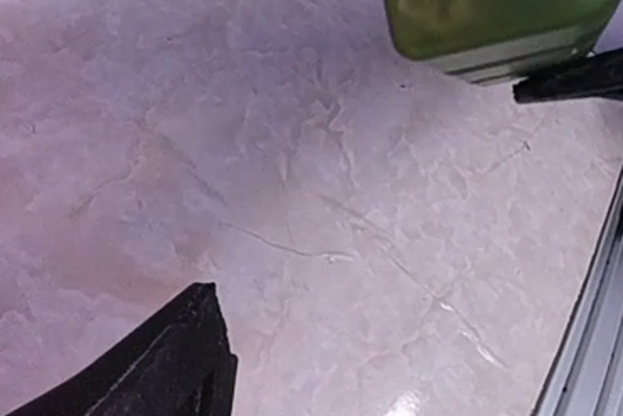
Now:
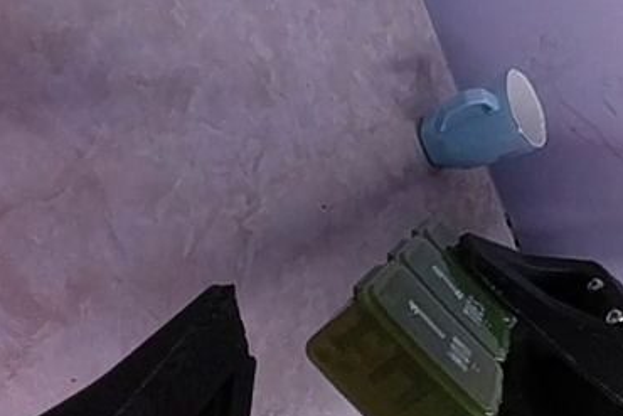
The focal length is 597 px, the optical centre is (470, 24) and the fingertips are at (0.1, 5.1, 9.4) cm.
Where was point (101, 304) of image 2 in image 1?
[219, 255]
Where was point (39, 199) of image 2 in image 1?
[116, 179]
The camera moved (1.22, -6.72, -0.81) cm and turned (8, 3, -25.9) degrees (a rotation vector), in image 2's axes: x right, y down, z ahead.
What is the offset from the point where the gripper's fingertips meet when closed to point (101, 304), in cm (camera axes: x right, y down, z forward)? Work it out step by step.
In image 1: (219, 255)
Lens distortion: too large to triangulate
Depth ≈ 24.7 cm
Right of the camera ≈ -19.3 cm
Down from the camera ≈ 14.6 cm
From the fingertips = (right, down, depth) − fingertips = (-19.3, 14.6, 24.7) − (0.1, 5.1, 9.4) = (-19.4, 9.5, 15.3) cm
Is that point where the fingertips would close? no
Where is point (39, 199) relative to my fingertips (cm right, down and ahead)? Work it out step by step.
In image 1: (116, 179)
Lens distortion: too large to triangulate
Depth ≈ 24.1 cm
Right of the camera ≈ -22.1 cm
Down from the camera ≈ 9.0 cm
From the fingertips = (right, down, depth) − fingertips = (-22.1, 9.0, 24.1) − (0.1, 5.1, 9.4) = (-22.2, 3.9, 14.7) cm
Is that point where the fingertips would close? no
